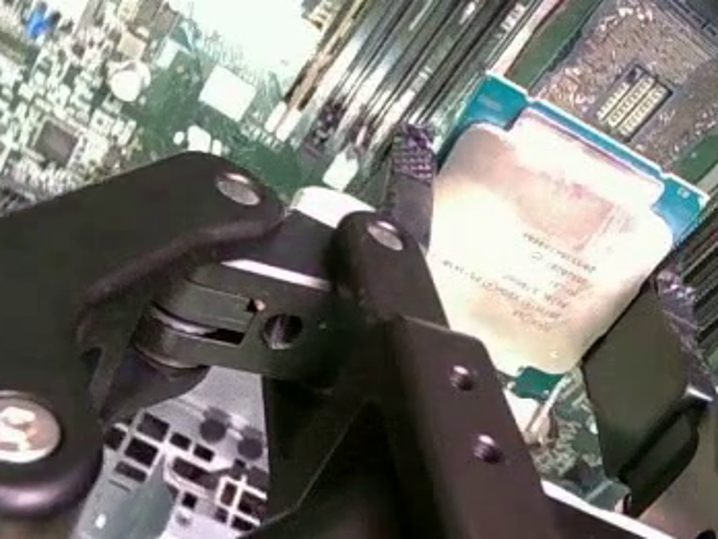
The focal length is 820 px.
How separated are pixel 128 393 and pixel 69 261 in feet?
0.074

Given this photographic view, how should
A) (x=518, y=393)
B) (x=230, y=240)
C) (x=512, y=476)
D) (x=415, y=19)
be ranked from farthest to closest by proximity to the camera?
(x=415, y=19), (x=518, y=393), (x=230, y=240), (x=512, y=476)

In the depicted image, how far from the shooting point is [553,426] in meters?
0.297

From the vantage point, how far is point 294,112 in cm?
22.9

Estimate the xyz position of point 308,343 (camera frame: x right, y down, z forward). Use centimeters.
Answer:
(-0.6, 1.0, 10.9)

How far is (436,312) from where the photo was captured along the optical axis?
0.100 meters

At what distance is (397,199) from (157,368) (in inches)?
1.74

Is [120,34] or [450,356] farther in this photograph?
[120,34]

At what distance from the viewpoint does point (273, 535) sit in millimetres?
69

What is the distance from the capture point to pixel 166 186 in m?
0.101

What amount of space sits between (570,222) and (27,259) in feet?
0.288

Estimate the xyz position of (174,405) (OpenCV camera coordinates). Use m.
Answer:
(-0.073, 0.055, 0.337)

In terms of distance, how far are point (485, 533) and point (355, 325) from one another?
36mm

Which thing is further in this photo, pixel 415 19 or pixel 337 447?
pixel 415 19

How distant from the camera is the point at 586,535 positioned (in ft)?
0.269

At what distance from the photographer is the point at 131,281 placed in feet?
0.283

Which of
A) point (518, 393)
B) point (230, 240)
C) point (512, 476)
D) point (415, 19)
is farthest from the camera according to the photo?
point (415, 19)

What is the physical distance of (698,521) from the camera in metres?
0.095

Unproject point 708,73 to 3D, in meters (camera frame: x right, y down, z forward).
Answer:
(0.096, -0.054, 0.218)

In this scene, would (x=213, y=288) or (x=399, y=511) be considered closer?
(x=399, y=511)

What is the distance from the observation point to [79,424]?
67mm

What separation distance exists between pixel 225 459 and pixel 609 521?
264 mm

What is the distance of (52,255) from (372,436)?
0.119 feet
